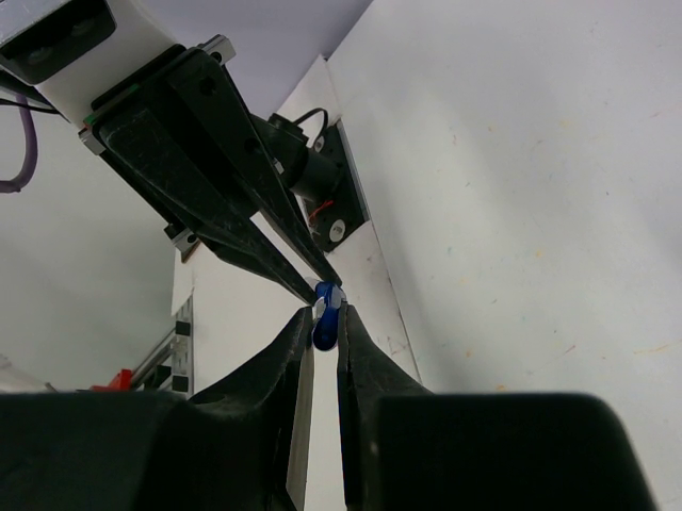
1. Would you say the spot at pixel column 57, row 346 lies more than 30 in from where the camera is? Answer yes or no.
yes
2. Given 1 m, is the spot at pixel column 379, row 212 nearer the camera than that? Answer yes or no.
yes
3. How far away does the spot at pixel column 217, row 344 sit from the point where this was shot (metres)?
0.723 m
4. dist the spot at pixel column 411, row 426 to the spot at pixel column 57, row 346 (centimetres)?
154.3 cm
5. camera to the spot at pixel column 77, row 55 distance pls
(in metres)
0.161 m
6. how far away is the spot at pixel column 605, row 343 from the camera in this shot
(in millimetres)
271 mm
